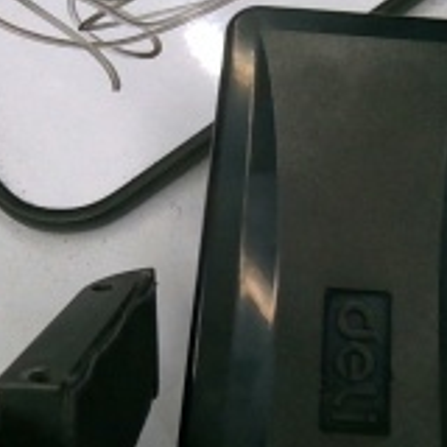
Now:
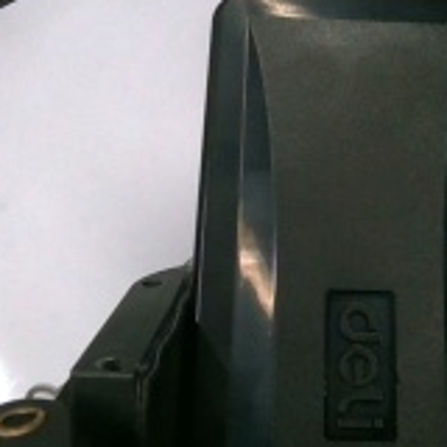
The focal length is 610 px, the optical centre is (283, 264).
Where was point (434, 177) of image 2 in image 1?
moved
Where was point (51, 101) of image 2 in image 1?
out of view
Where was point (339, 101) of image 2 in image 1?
moved
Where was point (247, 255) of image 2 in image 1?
moved
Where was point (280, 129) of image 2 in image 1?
moved
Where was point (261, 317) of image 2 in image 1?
moved
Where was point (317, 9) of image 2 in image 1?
moved
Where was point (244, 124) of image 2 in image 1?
moved
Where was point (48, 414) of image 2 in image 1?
on the gripper
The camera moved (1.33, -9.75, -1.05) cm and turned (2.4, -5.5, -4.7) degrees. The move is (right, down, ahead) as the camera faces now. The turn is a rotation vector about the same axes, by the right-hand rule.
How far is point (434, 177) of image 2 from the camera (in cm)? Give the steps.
In image 1: it moved, so can't triangulate
Estimated depth ≈ 8.0 cm
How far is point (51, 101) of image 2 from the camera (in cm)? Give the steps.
In image 1: out of view, so can't triangulate
Estimated depth ≈ 20.1 cm
